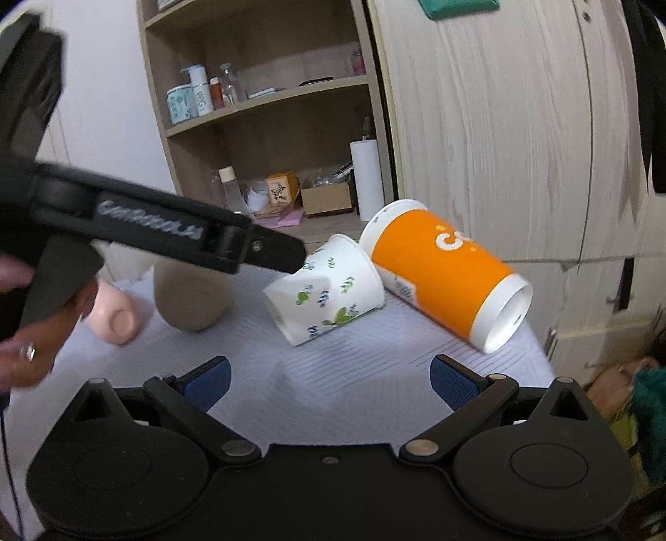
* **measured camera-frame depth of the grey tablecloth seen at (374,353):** 231 mm.
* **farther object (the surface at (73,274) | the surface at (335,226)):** The surface at (335,226).
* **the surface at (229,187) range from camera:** 789 mm.
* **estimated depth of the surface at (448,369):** 114 mm.
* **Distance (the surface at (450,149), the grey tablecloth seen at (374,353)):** 400 mm.
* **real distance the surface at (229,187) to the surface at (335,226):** 332 mm.
